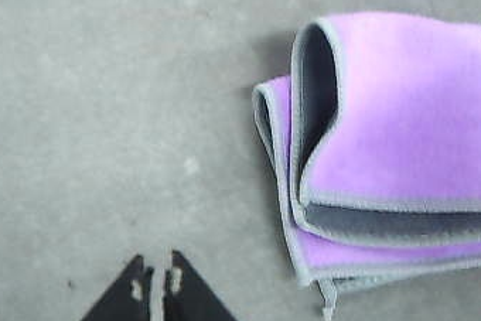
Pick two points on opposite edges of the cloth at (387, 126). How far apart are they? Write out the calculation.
Real span ≈ 13.1 cm
Edge pixels: (355, 13), (429, 271)
Span in the image = √((429 - 355)² + (271 - 13)²) = 268 px
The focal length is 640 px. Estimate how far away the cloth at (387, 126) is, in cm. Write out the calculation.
Distance from the camera = focal length × real span / span in the image = 640 × 13.1 / 268 = 31.3 cm
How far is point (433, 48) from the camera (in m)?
0.340
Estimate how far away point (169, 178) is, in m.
0.337
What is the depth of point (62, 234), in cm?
32.3
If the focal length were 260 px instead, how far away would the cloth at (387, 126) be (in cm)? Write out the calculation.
Distance from the camera = focal length × real span / span in the image = 260 × 13.1 / 268 = 12.7 cm
